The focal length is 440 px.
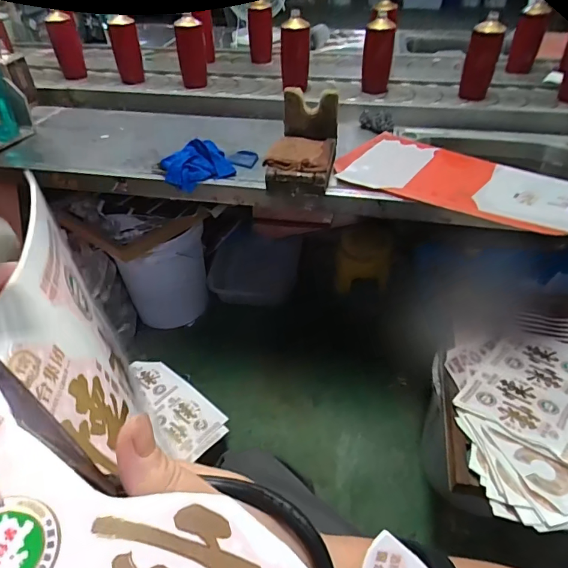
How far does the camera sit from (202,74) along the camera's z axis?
129.6 centimetres

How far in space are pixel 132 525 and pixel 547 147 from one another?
1.146 meters

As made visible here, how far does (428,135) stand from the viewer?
3.521 ft

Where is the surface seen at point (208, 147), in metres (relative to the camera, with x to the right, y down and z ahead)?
(-0.161, -0.290, 0.929)

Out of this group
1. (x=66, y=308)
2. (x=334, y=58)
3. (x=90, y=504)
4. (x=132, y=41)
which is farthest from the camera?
(x=334, y=58)

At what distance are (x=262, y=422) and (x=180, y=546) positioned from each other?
112.0 centimetres

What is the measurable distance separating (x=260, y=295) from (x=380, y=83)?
832 mm

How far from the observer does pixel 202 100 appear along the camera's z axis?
4.240 ft

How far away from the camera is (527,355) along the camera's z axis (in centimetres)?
93.2

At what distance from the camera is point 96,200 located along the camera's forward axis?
52.61 inches

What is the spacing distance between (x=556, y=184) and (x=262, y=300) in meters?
1.064

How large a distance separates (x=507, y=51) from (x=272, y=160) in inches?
37.46

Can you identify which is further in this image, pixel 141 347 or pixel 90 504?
pixel 141 347

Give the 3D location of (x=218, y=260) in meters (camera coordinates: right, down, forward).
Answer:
(-0.248, -0.087, 1.652)

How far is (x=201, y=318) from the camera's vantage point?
61.76 inches

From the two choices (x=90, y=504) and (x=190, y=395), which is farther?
(x=190, y=395)

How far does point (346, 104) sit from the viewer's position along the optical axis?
116.5cm

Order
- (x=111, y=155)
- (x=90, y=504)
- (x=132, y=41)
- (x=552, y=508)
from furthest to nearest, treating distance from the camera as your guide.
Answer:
(x=132, y=41) → (x=111, y=155) → (x=552, y=508) → (x=90, y=504)

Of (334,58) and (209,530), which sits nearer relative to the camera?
(209,530)

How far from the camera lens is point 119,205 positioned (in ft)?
4.291

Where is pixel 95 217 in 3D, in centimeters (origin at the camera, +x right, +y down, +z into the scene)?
(-54.5, -19.4, 126.6)

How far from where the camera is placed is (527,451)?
73.7 centimetres

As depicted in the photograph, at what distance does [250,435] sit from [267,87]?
100.5 centimetres
